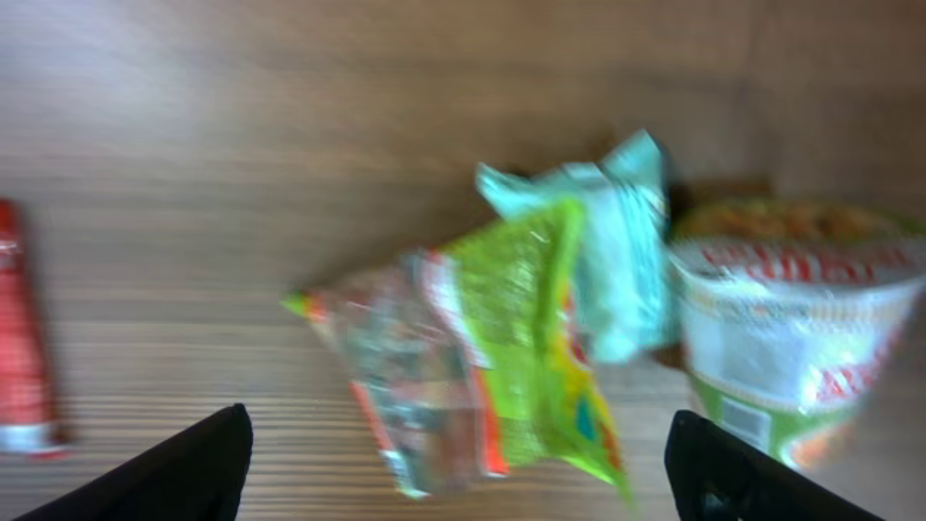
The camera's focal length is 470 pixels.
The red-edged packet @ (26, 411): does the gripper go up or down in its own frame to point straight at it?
Down
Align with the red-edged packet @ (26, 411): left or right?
Left
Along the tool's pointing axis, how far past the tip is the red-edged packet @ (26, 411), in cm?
Approximately 12.6 centimetres
